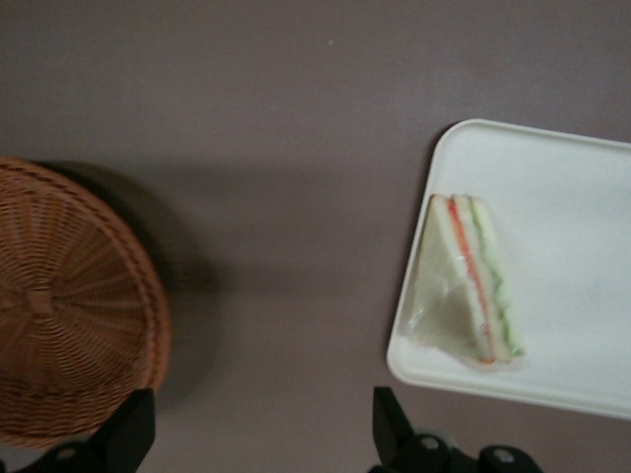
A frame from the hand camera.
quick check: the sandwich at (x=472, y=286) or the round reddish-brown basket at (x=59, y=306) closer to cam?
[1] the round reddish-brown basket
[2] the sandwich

2

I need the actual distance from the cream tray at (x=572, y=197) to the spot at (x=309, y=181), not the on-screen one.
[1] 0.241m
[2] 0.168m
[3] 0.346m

1

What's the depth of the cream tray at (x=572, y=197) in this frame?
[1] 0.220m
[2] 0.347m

2

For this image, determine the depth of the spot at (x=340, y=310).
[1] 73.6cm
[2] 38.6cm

2

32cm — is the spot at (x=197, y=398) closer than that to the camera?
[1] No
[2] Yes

1

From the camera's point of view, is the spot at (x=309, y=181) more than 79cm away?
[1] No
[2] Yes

1

